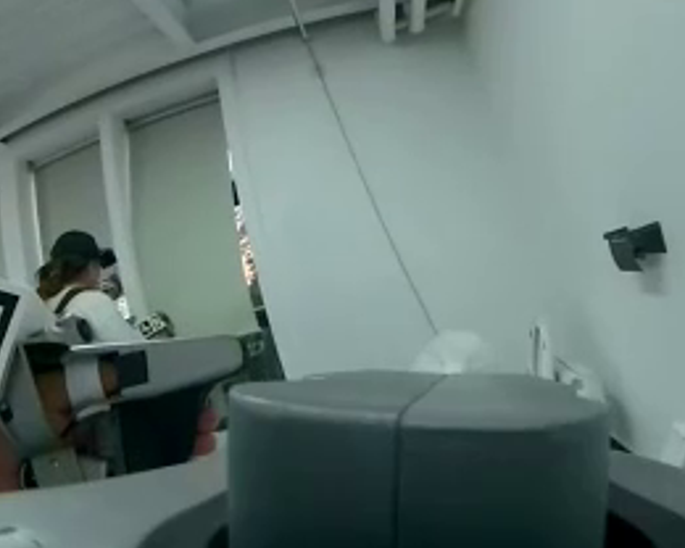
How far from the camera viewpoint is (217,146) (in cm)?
257.2

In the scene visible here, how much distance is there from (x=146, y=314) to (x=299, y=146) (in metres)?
1.470

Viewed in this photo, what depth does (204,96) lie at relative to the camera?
264.3 cm

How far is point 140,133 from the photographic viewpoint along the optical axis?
106.85 inches

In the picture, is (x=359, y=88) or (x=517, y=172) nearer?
(x=517, y=172)

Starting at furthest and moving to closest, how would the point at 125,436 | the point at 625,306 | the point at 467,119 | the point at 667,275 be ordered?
the point at 467,119
the point at 625,306
the point at 667,275
the point at 125,436

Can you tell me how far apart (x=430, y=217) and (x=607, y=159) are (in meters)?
1.185

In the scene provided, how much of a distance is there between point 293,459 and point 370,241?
2247mm

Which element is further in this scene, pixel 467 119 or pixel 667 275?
pixel 467 119

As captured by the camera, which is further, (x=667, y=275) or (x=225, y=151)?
(x=225, y=151)

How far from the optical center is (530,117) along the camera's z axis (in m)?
1.575

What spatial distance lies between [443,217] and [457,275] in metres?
0.343

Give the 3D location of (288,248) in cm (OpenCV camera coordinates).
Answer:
(-32.1, -14.6, 239.4)

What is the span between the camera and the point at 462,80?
7.124ft

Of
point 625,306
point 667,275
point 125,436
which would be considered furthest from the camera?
point 625,306

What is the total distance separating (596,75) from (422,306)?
1520 millimetres

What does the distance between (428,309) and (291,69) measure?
173.0 centimetres

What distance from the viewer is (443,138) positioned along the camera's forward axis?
2197 millimetres

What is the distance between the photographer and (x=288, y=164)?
239.9cm

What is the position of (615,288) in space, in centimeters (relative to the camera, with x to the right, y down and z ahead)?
(100.9, 7.0, 126.0)

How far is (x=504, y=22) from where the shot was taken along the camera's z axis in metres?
1.537

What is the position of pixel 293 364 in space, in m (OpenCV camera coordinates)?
(-0.294, 0.534, 2.382)

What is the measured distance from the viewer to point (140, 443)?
0.249m
